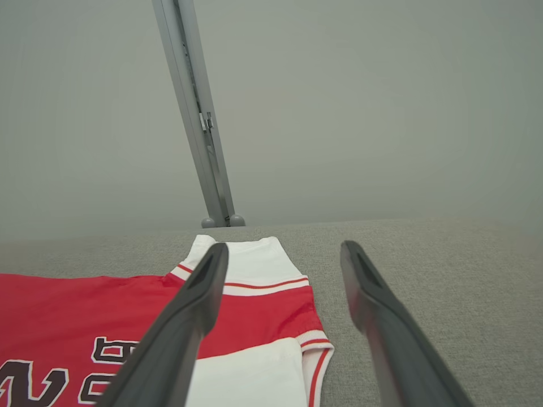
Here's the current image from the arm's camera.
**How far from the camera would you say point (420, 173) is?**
64.8 cm

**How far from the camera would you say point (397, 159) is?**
64.2 cm

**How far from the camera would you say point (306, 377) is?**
19.7 cm

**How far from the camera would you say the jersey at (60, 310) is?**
29.4 cm

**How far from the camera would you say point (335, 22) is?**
54.5 cm

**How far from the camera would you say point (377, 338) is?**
7.0 cm

